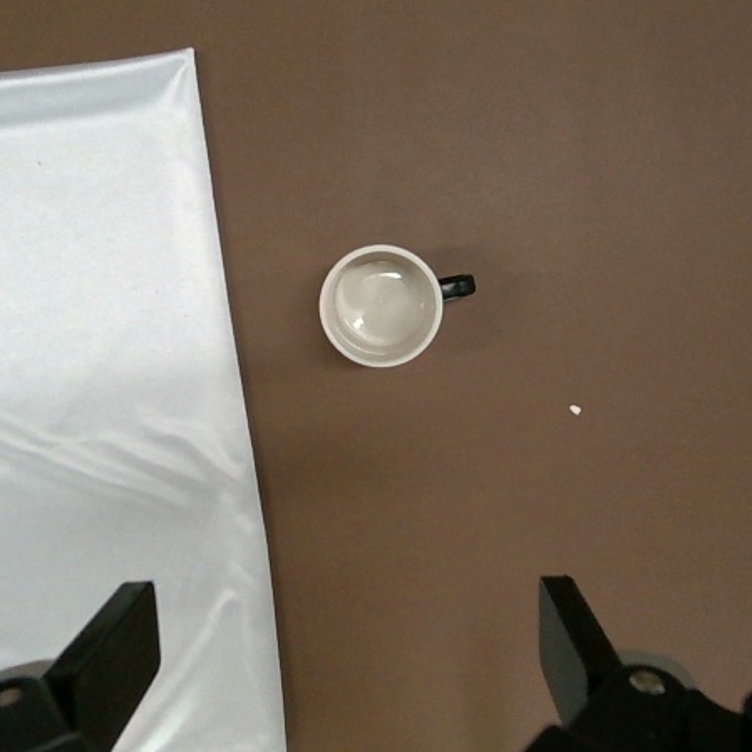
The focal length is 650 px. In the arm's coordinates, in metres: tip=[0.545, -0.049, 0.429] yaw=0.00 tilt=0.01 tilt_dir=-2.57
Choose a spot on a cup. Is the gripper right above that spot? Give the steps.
Cup: pixel (382, 300)
Spot straight below the gripper: (381, 360)
Gap right in the picture ≈ 0.003 m
Gap up in the picture ≈ 0.054 m
Picture right, in the arm's axes = (cos(yaw), sin(yaw)) = (cos(0.00), sin(0.00)) = (1.000, 0.000)
Picture up, in the arm's axes = (-sin(yaw), cos(yaw)) = (0.000, 1.000)
Move = gap right · picture right + gap up · picture up = 0.003 · (1.000, 0.000) + 0.054 · (0.000, 1.000) = (0.003, 0.054) m
Target = tip + move = (0.545, -0.049) + (0.003, 0.054) = (0.548, 0.005) m
Distance to move = √(0.003² + 0.054²) = 0.054 m
Lined up (within 0.02 m)? 0.054 ≥ 0.02, so no
